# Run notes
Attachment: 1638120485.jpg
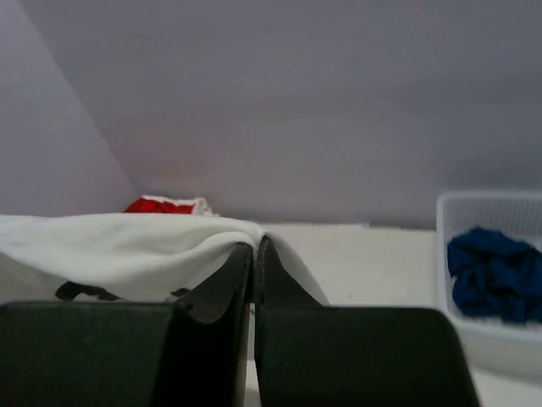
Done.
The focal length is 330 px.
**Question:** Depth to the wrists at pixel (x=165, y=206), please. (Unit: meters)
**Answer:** 1.03 m

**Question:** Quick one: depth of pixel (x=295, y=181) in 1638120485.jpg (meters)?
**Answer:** 0.89 m

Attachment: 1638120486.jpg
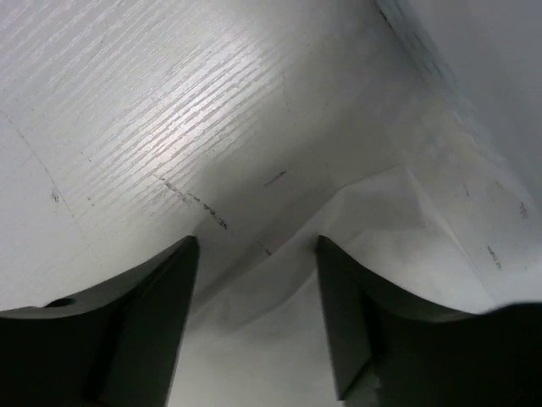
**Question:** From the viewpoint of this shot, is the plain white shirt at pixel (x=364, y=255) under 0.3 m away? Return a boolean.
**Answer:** true

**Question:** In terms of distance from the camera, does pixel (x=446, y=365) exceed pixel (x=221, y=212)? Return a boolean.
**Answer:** false

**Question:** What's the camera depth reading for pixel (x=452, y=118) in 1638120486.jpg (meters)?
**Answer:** 0.14 m

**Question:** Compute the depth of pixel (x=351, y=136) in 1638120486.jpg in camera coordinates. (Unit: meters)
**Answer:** 0.14 m

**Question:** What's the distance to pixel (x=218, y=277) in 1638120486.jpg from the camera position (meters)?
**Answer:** 0.15 m

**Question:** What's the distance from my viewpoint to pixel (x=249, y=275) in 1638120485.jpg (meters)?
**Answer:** 0.10 m

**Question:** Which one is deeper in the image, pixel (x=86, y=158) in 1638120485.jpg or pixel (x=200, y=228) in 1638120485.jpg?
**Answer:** pixel (x=86, y=158) in 1638120485.jpg

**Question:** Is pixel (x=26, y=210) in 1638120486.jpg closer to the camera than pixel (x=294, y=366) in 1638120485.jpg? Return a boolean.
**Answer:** false

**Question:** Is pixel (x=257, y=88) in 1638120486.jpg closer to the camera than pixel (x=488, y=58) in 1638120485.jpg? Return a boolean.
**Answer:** true

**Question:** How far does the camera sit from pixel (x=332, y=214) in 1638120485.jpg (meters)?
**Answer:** 0.93 m

